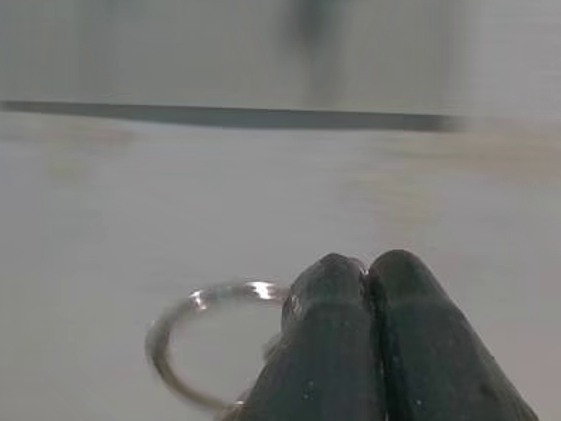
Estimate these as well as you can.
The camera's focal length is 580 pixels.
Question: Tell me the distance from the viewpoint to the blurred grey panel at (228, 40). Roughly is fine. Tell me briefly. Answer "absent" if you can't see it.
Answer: The blurred grey panel at (228, 40) sits about 335 millimeters away.

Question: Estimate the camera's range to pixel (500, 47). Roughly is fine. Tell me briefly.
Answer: That's 295 millimeters.

